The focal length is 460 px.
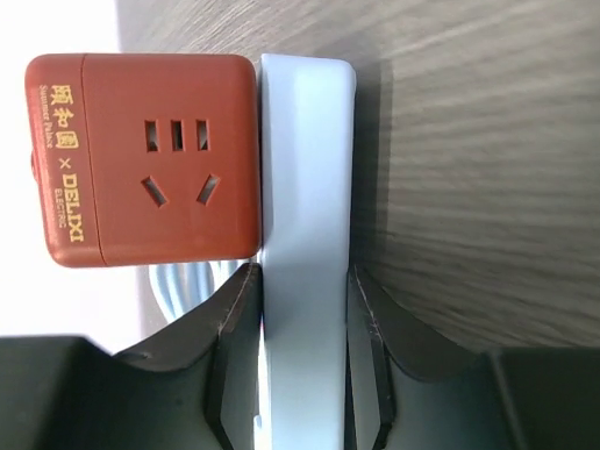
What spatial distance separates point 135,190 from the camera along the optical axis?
4.75 inches

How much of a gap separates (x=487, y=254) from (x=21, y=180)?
2.008 feet

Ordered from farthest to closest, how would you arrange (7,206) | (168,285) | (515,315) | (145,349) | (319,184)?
(7,206), (168,285), (319,184), (515,315), (145,349)

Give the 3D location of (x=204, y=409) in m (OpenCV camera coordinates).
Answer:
(-0.014, 0.027, 0.066)

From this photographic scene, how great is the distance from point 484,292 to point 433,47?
6.6cm

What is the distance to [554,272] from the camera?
9.6cm

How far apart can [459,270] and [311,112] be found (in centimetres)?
5.9

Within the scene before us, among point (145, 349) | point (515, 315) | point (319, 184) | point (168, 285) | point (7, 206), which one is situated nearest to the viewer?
point (145, 349)

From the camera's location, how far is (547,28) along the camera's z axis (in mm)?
93

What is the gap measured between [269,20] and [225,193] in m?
0.118

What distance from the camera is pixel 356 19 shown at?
149mm

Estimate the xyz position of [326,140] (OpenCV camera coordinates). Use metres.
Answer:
(0.007, -0.024, 0.129)

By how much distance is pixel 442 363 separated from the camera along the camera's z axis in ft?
0.241

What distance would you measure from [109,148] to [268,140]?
0.135 feet

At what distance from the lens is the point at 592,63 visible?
0.085 m

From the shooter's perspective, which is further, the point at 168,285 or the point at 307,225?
the point at 168,285

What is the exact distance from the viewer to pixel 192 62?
0.388 feet

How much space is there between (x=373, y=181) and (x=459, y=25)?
0.054 m

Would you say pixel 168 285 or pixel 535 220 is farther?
pixel 168 285

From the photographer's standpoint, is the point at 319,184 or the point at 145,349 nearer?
the point at 145,349

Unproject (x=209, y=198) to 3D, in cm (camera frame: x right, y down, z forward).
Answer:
(-2.4, -0.7, 12.4)

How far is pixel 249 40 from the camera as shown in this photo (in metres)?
0.228

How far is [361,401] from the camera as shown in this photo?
100mm
